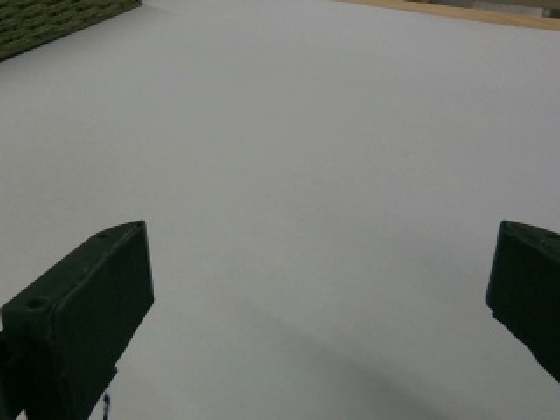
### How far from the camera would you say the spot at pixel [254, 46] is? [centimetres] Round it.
35

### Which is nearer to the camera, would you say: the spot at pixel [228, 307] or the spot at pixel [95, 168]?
spot at pixel [228, 307]

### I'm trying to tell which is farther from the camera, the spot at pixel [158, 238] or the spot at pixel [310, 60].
spot at pixel [310, 60]

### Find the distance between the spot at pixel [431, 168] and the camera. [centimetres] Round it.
21

